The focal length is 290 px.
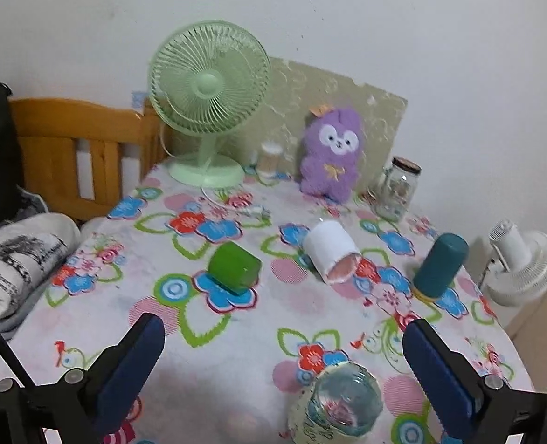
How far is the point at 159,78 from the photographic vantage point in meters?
0.423

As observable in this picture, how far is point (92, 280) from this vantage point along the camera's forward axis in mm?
297

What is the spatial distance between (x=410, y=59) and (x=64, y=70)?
920 mm

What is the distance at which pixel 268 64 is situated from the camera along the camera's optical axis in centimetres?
44.2

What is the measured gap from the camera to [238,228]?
465 millimetres

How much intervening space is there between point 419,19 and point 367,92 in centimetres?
25.8

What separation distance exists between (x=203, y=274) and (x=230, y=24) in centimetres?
39.5

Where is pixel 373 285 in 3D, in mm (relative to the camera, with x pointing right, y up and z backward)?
(151, -96, -408)

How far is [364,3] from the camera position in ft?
1.661

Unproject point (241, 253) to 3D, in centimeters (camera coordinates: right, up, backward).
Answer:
(-3.8, -3.7, -33.5)

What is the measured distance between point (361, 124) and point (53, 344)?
0.713m

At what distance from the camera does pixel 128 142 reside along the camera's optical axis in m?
0.647

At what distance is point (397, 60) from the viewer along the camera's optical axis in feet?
1.888

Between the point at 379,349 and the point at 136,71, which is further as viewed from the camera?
the point at 136,71

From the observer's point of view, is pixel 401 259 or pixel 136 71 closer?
pixel 401 259

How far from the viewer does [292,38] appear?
1.852 ft

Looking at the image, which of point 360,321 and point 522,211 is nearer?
point 360,321

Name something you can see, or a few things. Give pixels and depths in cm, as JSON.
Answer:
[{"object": "cup", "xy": [335, 410], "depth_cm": 16.4}, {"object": "flowery table", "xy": [231, 328], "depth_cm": 29.5}]
